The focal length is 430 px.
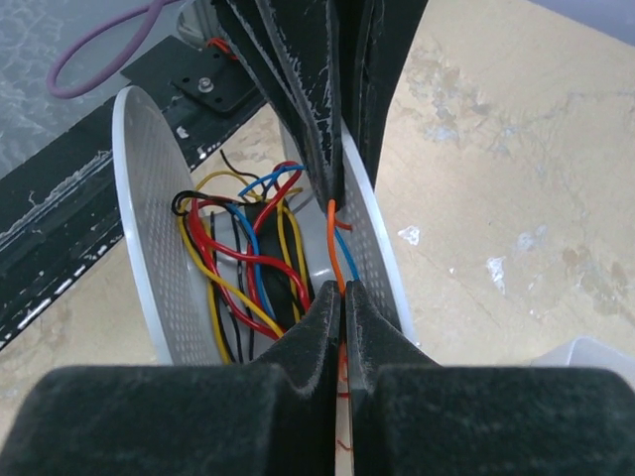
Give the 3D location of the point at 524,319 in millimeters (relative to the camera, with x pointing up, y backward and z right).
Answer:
(-59, -301, 150)

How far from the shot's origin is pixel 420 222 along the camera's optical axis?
34.0 cm

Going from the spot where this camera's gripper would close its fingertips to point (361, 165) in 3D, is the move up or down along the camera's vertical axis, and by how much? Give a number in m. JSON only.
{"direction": "up", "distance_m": 0.039}

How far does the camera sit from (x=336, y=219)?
16.2cm

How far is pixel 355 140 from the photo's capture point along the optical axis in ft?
0.424

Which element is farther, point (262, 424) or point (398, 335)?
point (398, 335)

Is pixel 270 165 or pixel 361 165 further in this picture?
pixel 270 165

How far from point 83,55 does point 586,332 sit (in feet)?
1.632

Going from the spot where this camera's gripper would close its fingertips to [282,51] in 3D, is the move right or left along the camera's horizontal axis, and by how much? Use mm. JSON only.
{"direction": "left", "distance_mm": 17}

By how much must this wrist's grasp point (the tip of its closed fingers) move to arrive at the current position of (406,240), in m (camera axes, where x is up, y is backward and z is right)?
(0.016, -0.184, 0.061)

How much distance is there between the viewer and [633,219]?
33.6cm

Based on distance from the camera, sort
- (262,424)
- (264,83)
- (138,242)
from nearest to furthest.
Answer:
(262,424) < (138,242) < (264,83)

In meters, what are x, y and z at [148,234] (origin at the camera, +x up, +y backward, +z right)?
(0.001, -0.128, -0.049)

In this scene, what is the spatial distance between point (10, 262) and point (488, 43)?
0.472 meters

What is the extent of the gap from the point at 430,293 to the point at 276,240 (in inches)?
6.69

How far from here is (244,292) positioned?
0.174m

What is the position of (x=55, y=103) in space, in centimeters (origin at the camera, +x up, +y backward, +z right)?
(11.9, -39.6, -23.1)

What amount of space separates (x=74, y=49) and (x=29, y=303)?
25.2 cm

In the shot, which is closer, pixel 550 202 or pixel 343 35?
pixel 343 35

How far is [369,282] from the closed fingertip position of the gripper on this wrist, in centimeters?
1.2

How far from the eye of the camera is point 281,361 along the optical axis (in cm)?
8.0

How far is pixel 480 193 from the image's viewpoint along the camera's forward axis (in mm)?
352

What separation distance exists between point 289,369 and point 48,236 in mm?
329

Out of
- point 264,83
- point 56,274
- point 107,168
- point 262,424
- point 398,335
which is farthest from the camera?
point 107,168

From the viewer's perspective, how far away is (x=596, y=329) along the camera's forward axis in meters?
0.295

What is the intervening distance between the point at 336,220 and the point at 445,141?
0.848 feet

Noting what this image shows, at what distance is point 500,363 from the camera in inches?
11.42
